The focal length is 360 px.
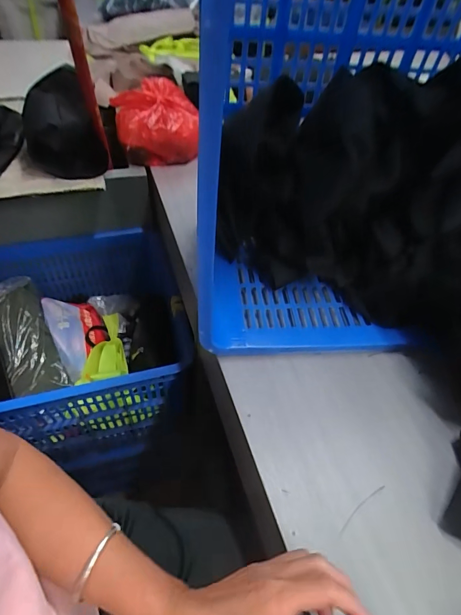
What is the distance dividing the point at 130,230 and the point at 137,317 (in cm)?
26.1

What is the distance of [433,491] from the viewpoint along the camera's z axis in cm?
40.3

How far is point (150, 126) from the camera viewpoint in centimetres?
76.5

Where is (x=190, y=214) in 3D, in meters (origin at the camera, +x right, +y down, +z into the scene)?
(-0.074, -0.172, 0.677)

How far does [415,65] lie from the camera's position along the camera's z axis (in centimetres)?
52.2

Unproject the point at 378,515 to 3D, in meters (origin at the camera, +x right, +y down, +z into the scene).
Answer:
(0.156, 0.218, 0.382)

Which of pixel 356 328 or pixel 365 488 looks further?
pixel 356 328

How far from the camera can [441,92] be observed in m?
0.456

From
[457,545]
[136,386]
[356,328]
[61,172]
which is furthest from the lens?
[61,172]

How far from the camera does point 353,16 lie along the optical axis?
0.467 meters

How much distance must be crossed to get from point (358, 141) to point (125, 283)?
667 mm

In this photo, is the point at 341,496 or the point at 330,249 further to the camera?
the point at 330,249

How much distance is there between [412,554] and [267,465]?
6.34 inches

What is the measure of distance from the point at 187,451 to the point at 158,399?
0.224m

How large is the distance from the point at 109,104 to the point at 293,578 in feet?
3.232

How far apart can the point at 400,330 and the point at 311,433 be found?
0.202 m

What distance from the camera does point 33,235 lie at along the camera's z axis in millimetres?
782

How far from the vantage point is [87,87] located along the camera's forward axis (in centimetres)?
66.6

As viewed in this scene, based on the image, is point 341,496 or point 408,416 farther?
point 408,416

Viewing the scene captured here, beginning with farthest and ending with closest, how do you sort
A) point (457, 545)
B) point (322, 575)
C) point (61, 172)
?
point (61, 172), point (457, 545), point (322, 575)

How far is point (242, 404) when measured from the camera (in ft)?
1.485

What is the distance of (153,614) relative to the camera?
275 millimetres

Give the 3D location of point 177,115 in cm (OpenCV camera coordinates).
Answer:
(-11.4, -41.1, 77.7)
